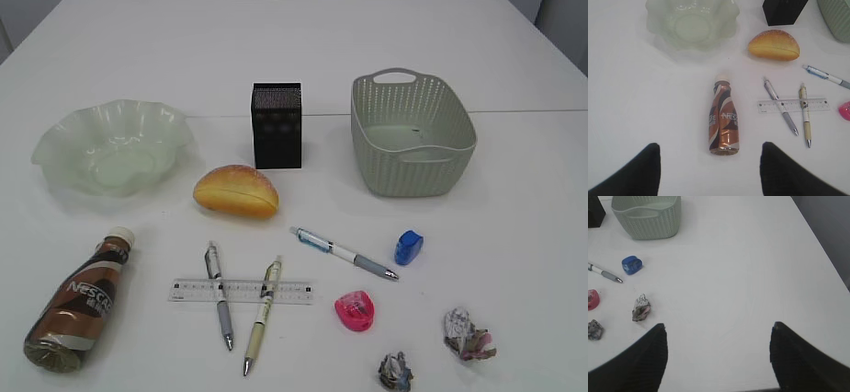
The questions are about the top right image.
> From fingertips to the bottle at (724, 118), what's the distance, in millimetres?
Close to 294 millimetres.
